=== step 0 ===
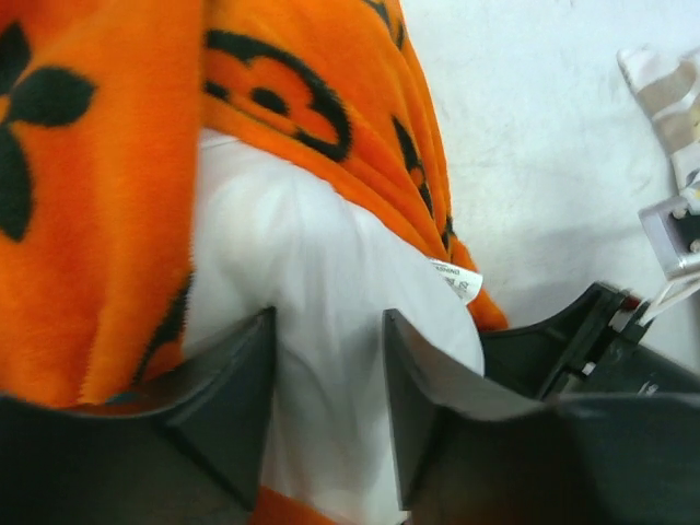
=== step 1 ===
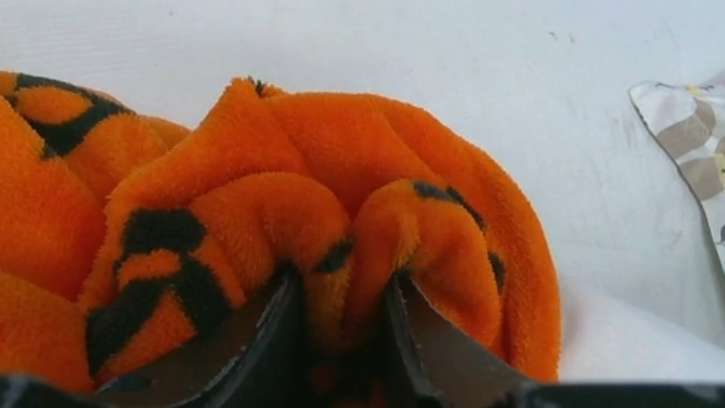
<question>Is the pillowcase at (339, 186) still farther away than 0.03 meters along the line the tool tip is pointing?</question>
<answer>no</answer>
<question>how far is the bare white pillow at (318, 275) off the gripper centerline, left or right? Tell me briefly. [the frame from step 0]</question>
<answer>It's 0.004 meters left.</answer>
